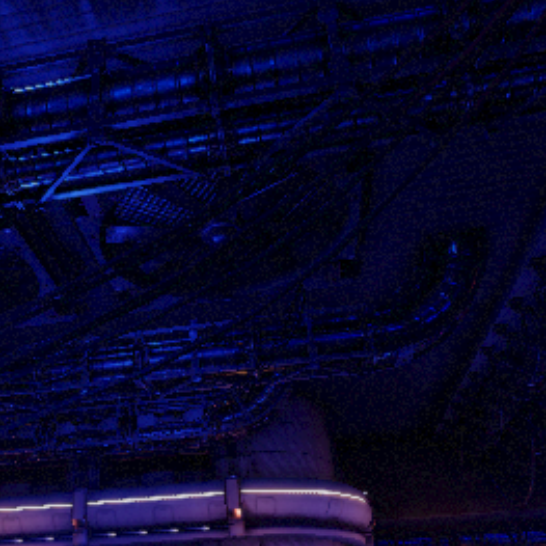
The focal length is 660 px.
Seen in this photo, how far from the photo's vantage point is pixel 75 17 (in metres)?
9.30

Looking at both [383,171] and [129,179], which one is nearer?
[129,179]

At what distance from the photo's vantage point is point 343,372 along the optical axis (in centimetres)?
1477

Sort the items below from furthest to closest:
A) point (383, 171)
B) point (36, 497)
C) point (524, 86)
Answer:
point (36, 497) > point (383, 171) > point (524, 86)

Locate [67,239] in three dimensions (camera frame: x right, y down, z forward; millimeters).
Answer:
(-4496, -711, 13867)

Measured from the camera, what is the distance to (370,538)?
74.8ft

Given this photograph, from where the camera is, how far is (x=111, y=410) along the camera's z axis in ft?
61.9

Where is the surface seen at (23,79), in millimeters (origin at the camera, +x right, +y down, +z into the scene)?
(-3930, -3012, 10044)

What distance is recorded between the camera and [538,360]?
1811 cm

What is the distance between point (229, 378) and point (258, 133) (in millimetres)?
15484

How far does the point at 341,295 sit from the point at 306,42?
10.9 metres

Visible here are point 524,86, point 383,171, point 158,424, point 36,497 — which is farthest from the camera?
point 36,497

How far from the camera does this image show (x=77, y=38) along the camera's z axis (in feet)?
31.5

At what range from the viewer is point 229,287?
14.6 m

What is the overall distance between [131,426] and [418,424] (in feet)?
45.7

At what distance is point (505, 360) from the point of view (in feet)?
67.4

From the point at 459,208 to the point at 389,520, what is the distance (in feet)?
56.6

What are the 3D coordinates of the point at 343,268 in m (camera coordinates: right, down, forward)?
(1.29, -0.04, 14.02)

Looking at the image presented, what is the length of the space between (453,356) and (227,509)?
855 centimetres

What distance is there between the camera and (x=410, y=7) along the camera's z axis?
1024 cm

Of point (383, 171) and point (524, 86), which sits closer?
point (524, 86)

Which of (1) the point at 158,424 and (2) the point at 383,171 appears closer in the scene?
(2) the point at 383,171

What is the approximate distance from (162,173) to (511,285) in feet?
40.1
